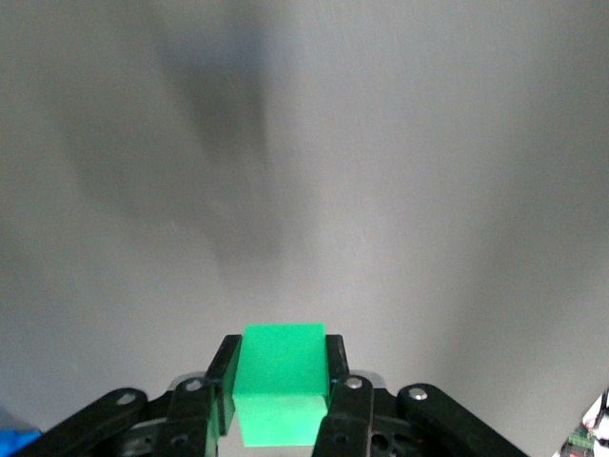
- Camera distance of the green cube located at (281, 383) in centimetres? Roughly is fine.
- 13 cm
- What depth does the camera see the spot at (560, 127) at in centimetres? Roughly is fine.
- 22 cm
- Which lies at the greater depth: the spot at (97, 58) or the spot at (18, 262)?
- the spot at (18, 262)
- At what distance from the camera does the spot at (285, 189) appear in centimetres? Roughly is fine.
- 23 cm
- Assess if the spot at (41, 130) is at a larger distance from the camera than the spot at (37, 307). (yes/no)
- no
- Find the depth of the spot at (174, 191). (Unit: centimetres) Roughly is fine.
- 23 cm
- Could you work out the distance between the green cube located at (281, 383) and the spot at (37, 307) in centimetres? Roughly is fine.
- 24 cm
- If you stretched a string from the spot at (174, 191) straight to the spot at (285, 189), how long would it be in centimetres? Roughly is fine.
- 7 cm
